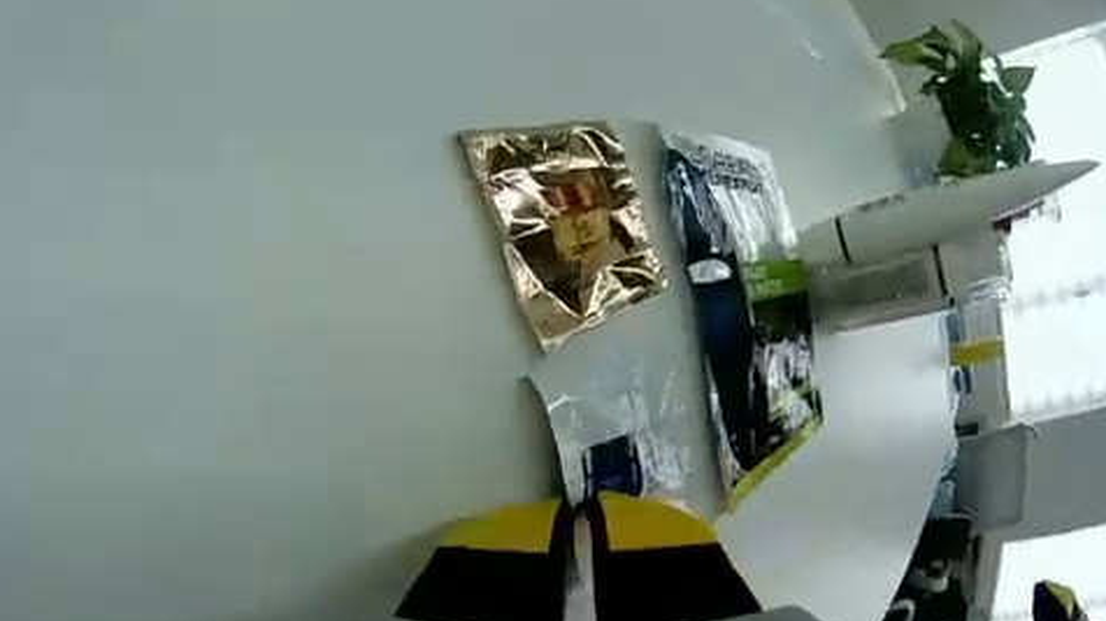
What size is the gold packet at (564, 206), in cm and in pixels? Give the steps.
True span ≈ 6.1 cm
Edge pixels: (537, 129), (604, 318)
Span in the image = sqrt((604 - 537)^2 + (318 - 129)^2) = 201 px
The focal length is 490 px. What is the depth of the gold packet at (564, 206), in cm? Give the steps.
Distance from the camera = focal length * true span / span in the image = 490 * 6.1 / 201 = 14.9 cm
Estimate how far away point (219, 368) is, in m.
0.076
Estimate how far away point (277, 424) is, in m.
0.081
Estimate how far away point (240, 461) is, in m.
0.074
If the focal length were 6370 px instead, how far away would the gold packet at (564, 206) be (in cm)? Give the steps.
Distance from the camera = focal length * true span / span in the image = 6370 * 6.1 / 201 = 193.3 cm
